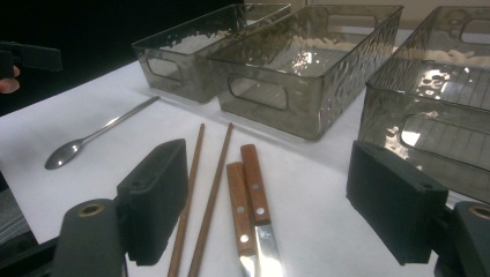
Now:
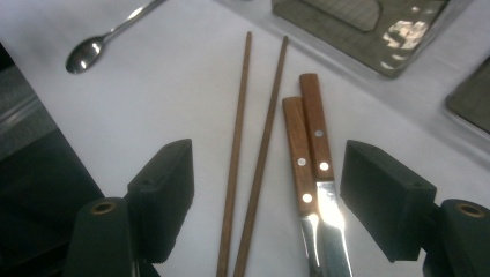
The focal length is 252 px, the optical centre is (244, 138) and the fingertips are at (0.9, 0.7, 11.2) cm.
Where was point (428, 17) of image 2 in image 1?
[316, 91]
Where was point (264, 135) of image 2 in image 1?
[210, 195]
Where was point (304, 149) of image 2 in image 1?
[243, 199]
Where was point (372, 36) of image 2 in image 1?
[289, 112]
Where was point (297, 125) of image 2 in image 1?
[237, 182]
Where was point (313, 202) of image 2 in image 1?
[251, 242]
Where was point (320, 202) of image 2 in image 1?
[258, 242]
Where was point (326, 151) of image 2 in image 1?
[262, 200]
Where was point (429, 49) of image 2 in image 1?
[340, 119]
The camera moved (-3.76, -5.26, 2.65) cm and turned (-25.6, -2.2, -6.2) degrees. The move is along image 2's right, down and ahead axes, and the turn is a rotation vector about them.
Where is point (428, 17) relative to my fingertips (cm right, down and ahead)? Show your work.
In image 1: (316, 91)
Lens distortion: small
Without the rotation = (316, 91) rotated by (25.6, 2.2, 6.2) degrees = (356, -36)
Parallax in x = 356 - 428 = -72 px
Pixels from centre = 356 - 244 = 112 px
Depth = (focal length * move right - pixels from centre * move ahead) / parallax = (252 * (-3.76) - 112 * 2.65) / (-72) = (-947.52 - 296.8) / (-72) = -1244.32 / (-72) = 17.3 cm
Right of the camera = (x - centre x) * depth / focal length = (428 - 244) * 17.3 / 252 = 12.6 cm
Down from the camera = (y - centre y) * depth / focal length = (17 - 138) * 17.3 / 252 = -8.3 cm
From the fingertips = (right, down, depth) - fingertips = (12.6, -8.3, 17.3) - (0.9, 0.7, 11.2) = (11.7, -9.0, 6.1) cm
Between the fingers? no
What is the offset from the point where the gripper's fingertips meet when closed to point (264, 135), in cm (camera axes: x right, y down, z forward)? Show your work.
In image 1: (210, 195)
Lens distortion: small
Without the rotation = (210, 195) rotated by (25.6, 2.2, 6.2) degrees = (220, 77)
Parallax in y = 77 - 135 = -58 px
Pixels from centre = 77 - 138 = -61 px
Depth = (focal length * move down - pixels from centre * move ahead) / parallax = (252 * (-5.26) - (-61) * 2.65) / (-58) = (-1325.52 - (-161.65)) / (-58) = -1163.87 / (-58) = 20.1 cm
Right of the camera = (x - centre x) * depth / focal length = (264 - 244) * 20.1 / 252 = 1.6 cm
Down from the camera = (y - centre y) * depth / focal length = (135 - 138) * 20.1 / 252 = -0.2 cm
From the fingertips = (right, down, depth) - fingertips = (1.6, -0.2, 20.1) - (0.9, 0.7, 11.2) = (0.7, -0.9, 8.9) cm
Between the fingers? no
